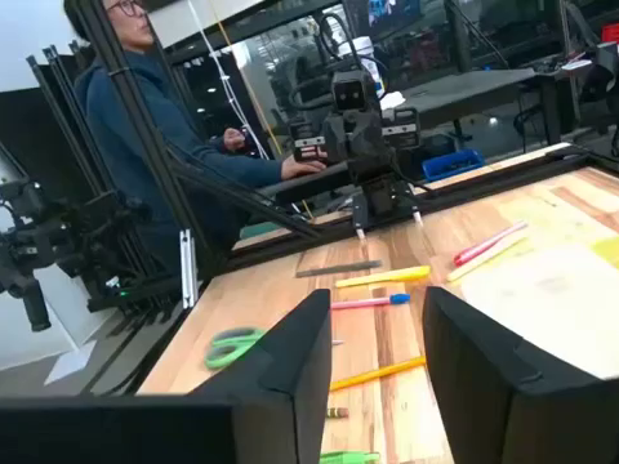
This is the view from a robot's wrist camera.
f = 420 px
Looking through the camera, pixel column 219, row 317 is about 65 centimetres away.
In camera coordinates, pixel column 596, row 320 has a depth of 36 centimetres.
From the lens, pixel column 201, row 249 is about 81 centimetres away.
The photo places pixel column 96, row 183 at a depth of 269 centimetres.
